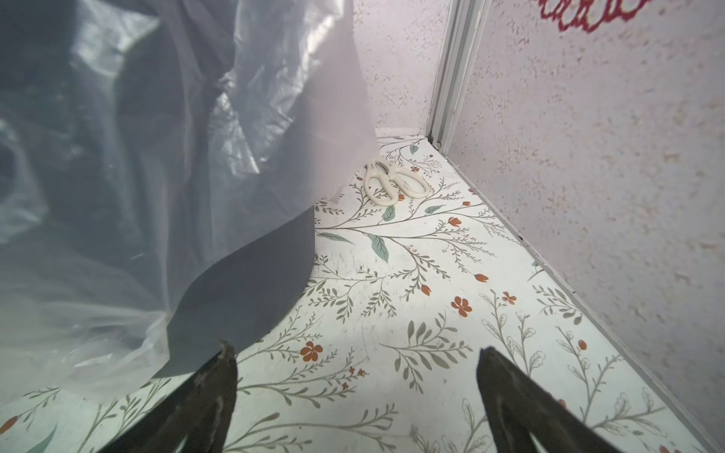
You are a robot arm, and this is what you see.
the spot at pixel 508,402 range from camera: 8cm
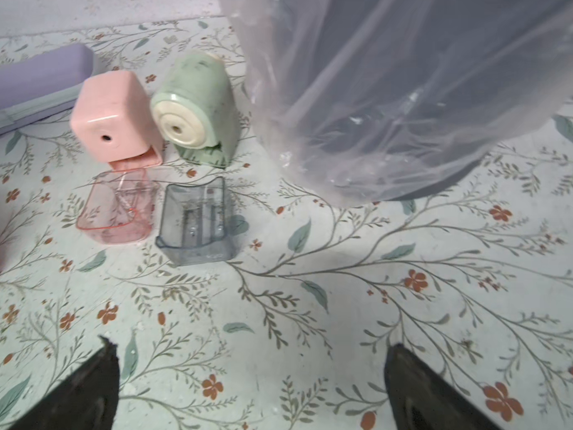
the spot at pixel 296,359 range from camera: 20cm
